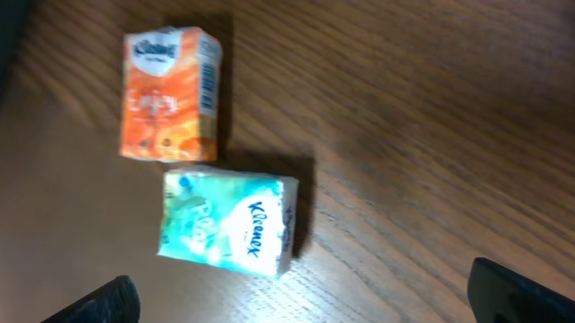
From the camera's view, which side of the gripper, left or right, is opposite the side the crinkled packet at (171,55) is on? Right.
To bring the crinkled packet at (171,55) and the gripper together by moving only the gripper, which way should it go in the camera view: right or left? Left.
